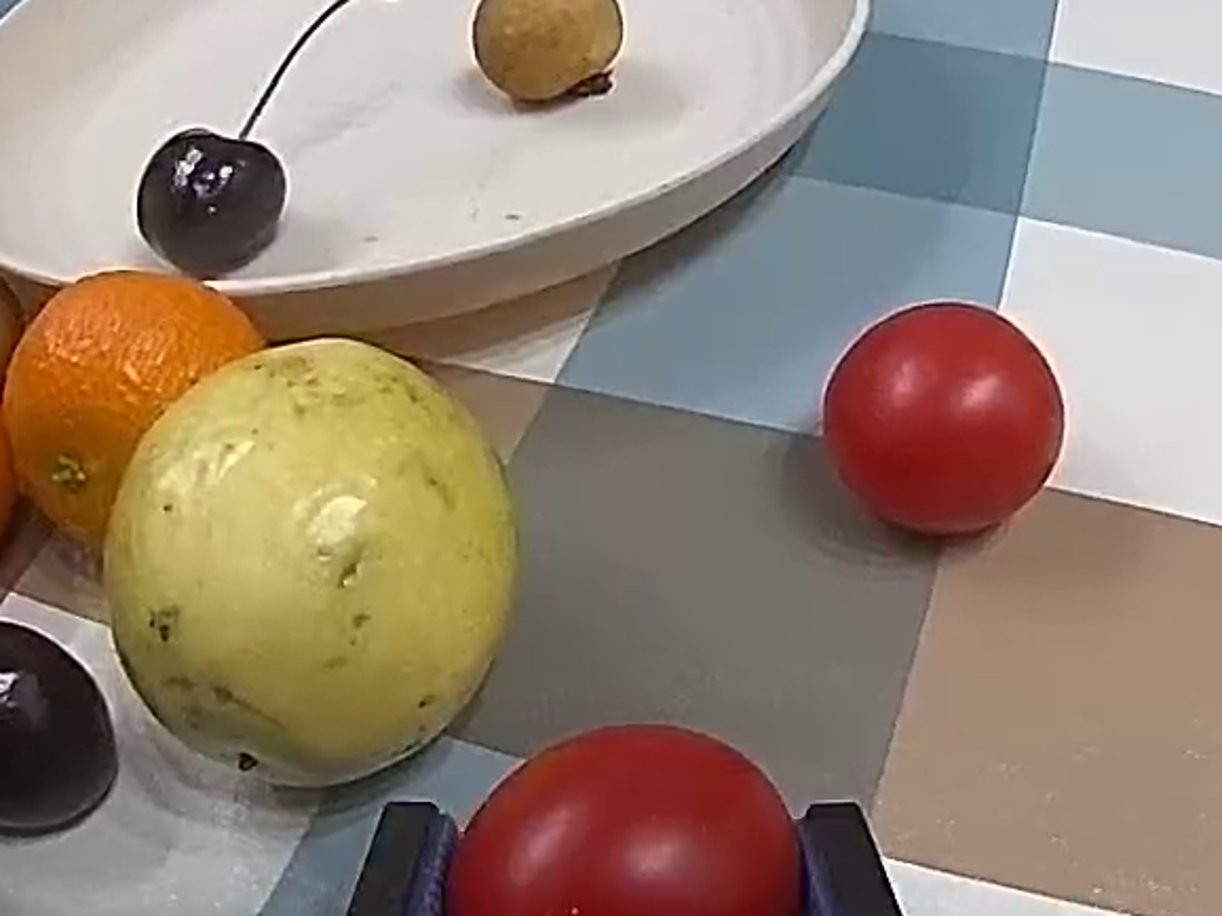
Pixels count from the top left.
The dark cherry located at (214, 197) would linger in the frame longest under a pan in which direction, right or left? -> left
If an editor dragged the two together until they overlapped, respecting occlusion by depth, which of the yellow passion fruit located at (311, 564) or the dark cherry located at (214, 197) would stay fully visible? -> the yellow passion fruit
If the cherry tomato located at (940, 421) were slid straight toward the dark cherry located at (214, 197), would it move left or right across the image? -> left
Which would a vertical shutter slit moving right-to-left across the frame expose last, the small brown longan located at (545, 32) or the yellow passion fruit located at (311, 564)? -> the yellow passion fruit
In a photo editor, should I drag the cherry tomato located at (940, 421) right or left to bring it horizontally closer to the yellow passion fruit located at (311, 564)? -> left
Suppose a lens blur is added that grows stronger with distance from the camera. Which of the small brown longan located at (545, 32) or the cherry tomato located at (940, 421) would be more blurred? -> the small brown longan
